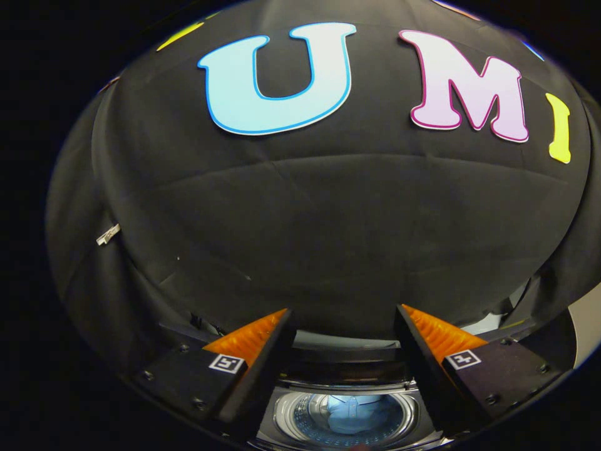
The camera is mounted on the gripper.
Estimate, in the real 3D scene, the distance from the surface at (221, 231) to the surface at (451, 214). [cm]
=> 59 centimetres
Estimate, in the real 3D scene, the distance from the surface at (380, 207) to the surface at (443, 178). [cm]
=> 17 centimetres
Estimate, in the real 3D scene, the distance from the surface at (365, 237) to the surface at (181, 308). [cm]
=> 85 centimetres
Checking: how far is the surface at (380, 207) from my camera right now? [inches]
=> 17 inches
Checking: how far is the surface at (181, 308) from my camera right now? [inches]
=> 29 inches
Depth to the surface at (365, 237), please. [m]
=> 0.48 metres
